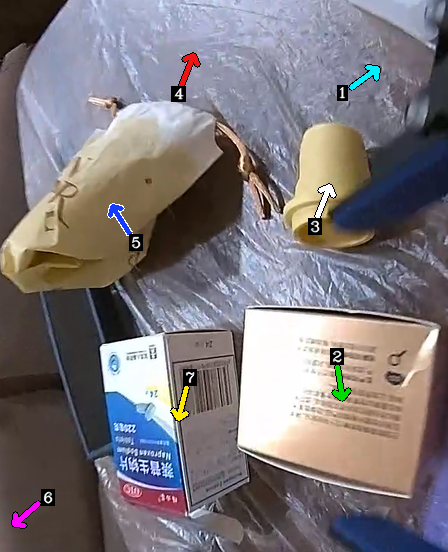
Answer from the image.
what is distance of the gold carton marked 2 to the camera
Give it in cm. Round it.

It's 10 cm away.

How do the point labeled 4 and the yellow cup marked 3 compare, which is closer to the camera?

The yellow cup marked 3, I think.

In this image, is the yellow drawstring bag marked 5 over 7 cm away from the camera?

yes

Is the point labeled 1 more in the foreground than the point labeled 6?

yes

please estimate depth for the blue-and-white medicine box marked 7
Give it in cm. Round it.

Looks like 15 cm.

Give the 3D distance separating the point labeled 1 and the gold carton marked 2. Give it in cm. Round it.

Straight line: 15 cm.

